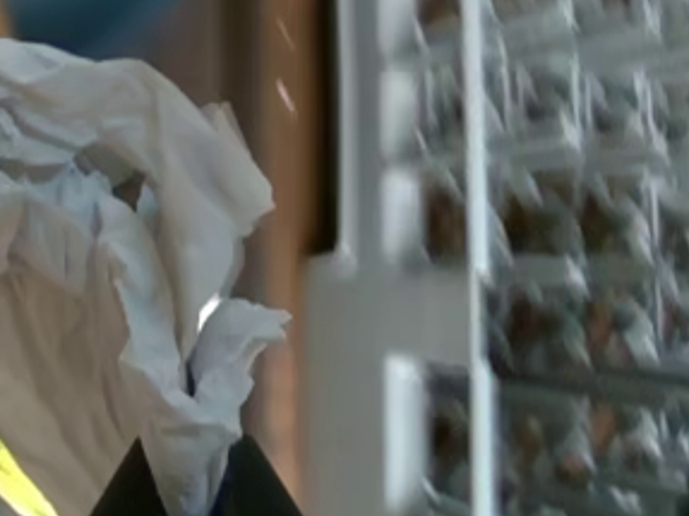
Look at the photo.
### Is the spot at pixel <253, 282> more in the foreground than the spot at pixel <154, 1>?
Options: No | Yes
No

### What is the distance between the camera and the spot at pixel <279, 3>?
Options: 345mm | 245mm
345mm

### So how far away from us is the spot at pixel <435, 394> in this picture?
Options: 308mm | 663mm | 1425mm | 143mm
308mm

